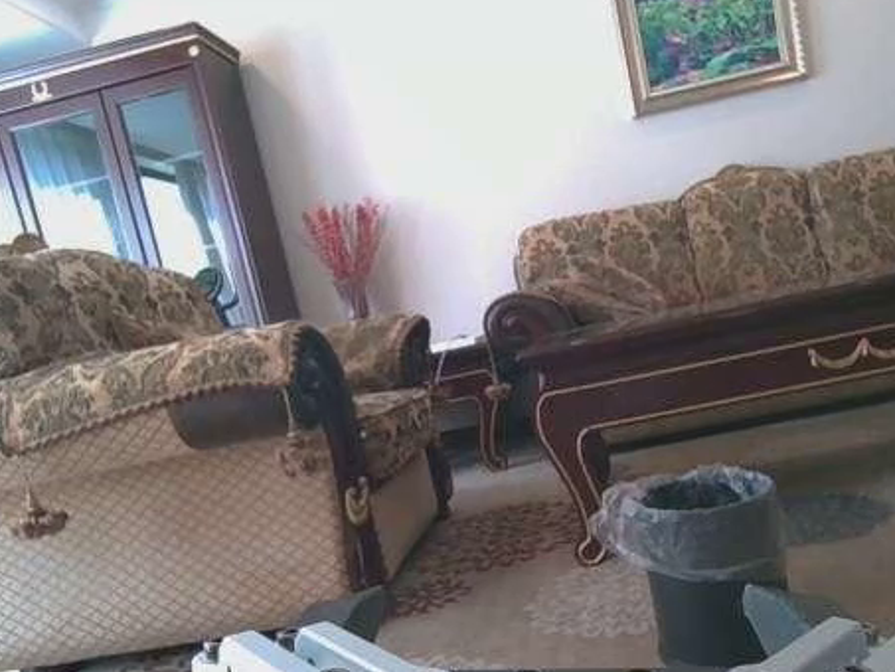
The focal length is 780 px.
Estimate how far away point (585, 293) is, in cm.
285.5
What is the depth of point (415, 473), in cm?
213.5
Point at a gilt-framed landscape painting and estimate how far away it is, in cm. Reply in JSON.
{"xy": [710, 16], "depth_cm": 338.6}
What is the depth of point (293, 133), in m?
3.610
